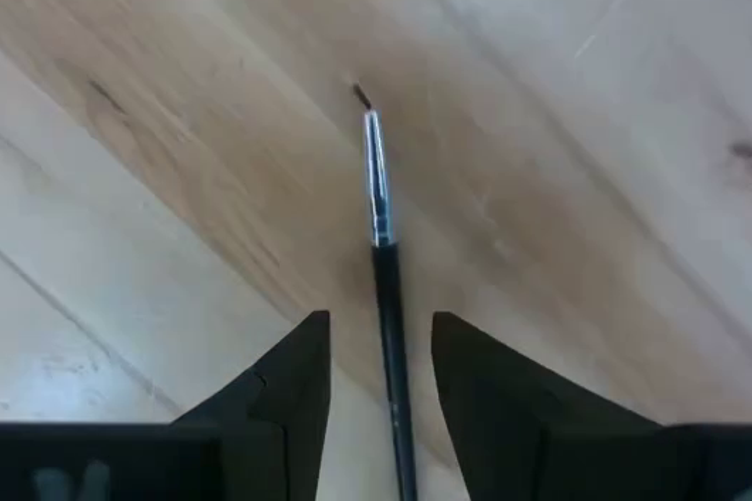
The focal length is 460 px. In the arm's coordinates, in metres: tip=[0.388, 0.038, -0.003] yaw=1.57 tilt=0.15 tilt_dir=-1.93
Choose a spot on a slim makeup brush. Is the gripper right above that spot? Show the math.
Slim makeup brush: pixel (380, 232)
Going straight down, the gripper lands at: (382, 319)
Error right in the picture ≈ -0.001 m
Error up in the picture ≈ 0.022 m
Picture right, in the arm's axes = (cos(yaw), sin(yaw)) = (cos(1.57), sin(1.57)) = (0.001, 1.000)
Picture up, in the arm's axes = (-sin(yaw), cos(yaw)) = (-1.000, 0.001)
Move = error right × picture right + error up × picture up = -0.001 × (0.001, 1.000) + 0.022 × (-1.000, 0.001) = (-0.022, -0.001) m
New position = tip + move = (0.388, 0.038) + (-0.022, -0.001) = (0.366, 0.037) m
Distance to move = √((-0.022)² + (-0.001)²) = 0.022 m
Lined up (within 0.02 m)? 0.022 ≥ 0.02, so no
